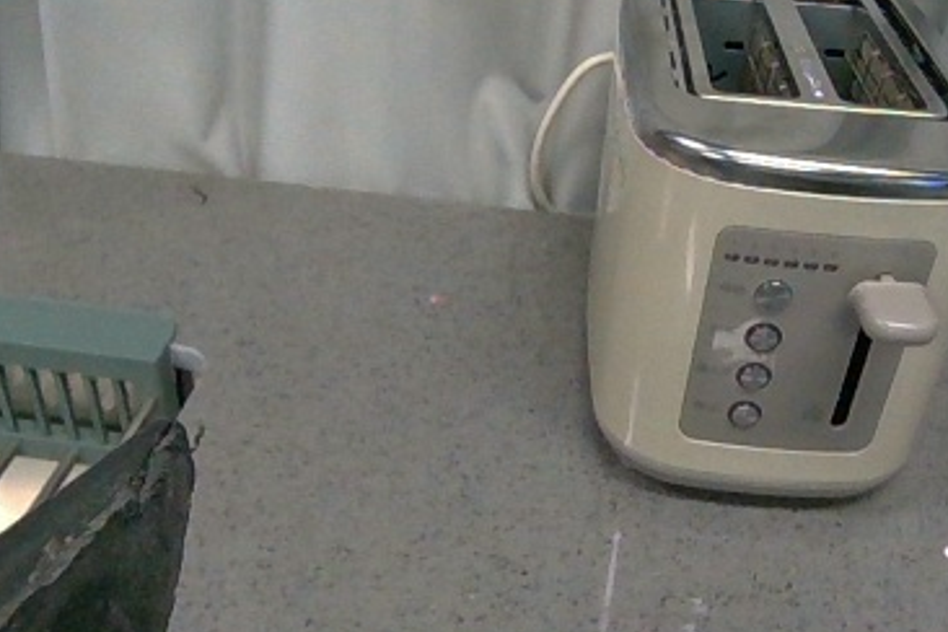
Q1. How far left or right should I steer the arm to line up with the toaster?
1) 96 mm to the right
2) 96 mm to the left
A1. 1) 96 mm to the right

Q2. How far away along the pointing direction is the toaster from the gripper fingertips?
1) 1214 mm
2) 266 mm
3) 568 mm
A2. 2) 266 mm

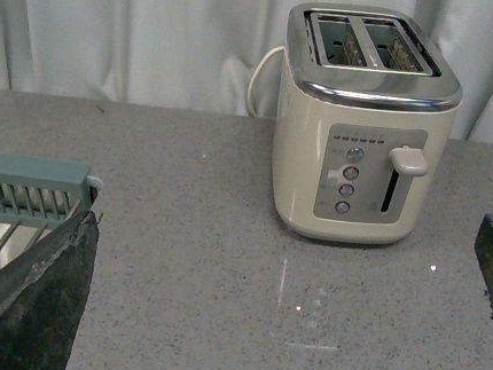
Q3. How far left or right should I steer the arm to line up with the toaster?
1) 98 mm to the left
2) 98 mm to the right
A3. 2) 98 mm to the right

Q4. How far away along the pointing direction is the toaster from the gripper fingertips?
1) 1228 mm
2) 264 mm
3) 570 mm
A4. 2) 264 mm

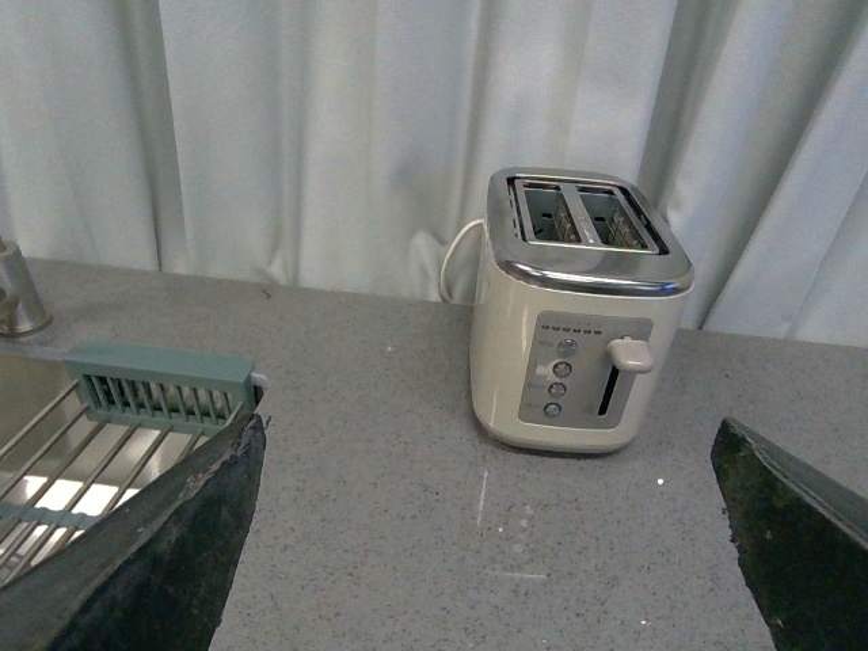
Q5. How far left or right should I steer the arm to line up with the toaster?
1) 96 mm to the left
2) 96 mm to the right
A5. 2) 96 mm to the right

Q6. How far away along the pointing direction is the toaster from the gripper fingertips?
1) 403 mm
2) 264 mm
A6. 2) 264 mm

